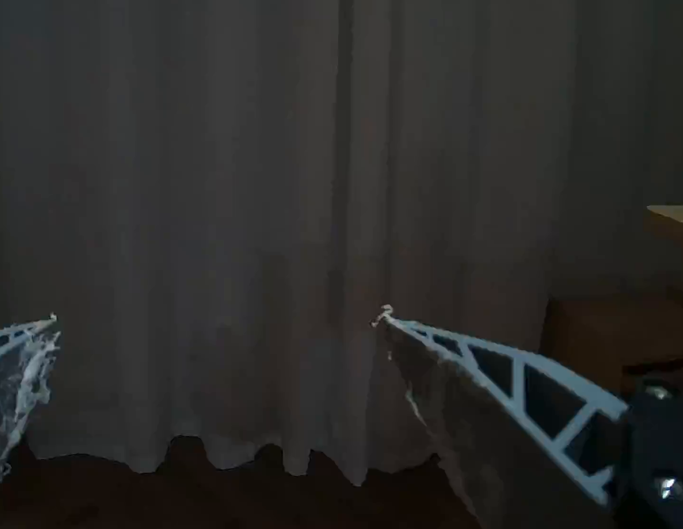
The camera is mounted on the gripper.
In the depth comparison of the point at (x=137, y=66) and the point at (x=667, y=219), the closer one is the point at (x=667, y=219).
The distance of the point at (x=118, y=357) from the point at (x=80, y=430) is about 0.25 m.
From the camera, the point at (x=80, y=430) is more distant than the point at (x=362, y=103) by 0.17 m.
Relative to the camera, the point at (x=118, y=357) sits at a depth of 0.95 m.
